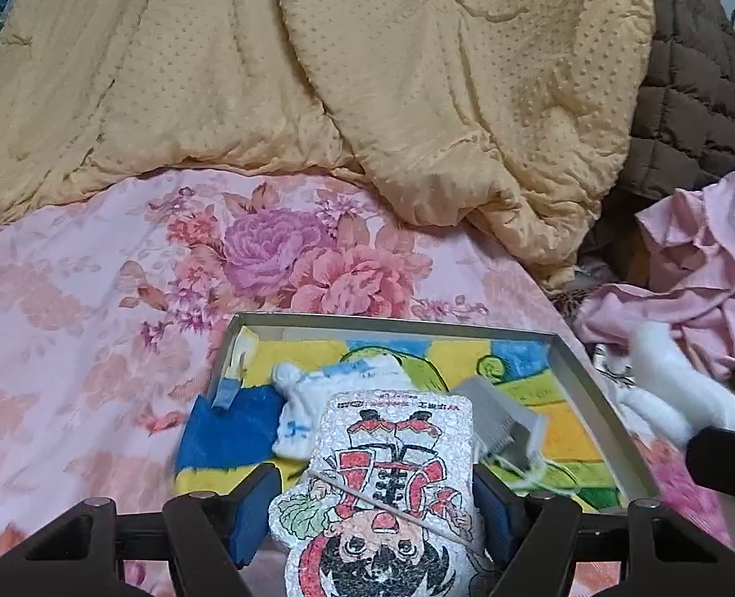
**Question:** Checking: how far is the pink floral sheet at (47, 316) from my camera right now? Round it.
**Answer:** 38 cm

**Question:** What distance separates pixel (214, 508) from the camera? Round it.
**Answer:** 10 cm

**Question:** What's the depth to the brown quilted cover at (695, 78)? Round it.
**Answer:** 57 cm

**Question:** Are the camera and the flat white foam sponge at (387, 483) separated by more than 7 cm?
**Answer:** Yes

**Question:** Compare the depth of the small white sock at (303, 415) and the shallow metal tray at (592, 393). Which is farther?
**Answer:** The shallow metal tray

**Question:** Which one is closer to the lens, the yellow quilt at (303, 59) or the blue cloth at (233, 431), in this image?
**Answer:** The blue cloth

